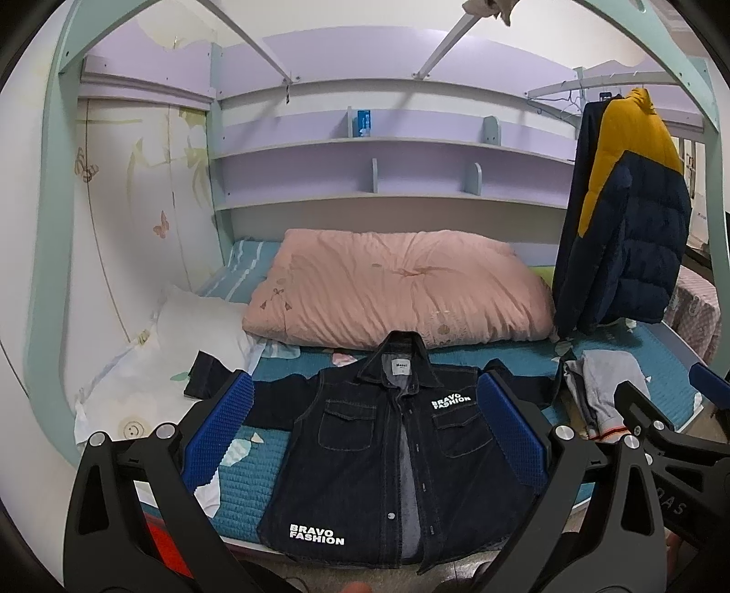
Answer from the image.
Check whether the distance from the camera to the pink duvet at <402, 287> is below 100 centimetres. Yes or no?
yes
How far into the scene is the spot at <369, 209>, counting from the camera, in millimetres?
Somewhere near 1251 millimetres.
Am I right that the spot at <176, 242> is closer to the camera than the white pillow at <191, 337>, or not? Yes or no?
no
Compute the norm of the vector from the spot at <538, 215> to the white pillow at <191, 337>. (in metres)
Around 1.600 metres, point to point.
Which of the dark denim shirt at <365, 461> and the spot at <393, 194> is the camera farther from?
The spot at <393, 194> is the farther one.
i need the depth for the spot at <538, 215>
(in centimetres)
Roughly 124.0 centimetres from the viewpoint.
